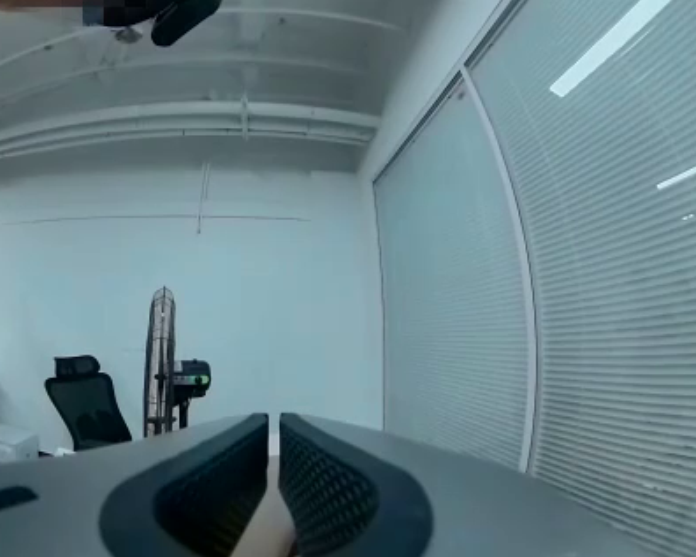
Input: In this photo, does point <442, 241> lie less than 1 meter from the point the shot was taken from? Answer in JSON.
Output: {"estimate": false}
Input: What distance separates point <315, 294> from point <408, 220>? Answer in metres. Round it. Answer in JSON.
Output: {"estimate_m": 0.9}
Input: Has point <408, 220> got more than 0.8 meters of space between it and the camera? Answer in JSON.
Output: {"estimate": true}
